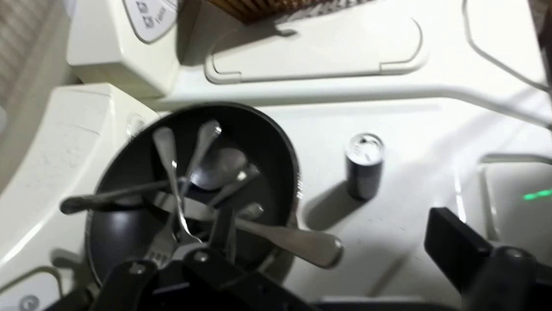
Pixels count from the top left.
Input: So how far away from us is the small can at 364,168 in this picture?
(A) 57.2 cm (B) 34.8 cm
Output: B
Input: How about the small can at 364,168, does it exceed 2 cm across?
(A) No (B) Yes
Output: B
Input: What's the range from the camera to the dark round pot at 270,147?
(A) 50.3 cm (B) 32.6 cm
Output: B
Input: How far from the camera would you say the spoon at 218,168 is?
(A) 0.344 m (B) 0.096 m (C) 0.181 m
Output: A
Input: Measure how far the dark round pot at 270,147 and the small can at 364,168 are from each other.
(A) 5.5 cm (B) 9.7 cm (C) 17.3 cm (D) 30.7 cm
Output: B
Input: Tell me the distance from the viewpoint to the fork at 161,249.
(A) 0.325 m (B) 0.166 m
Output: A
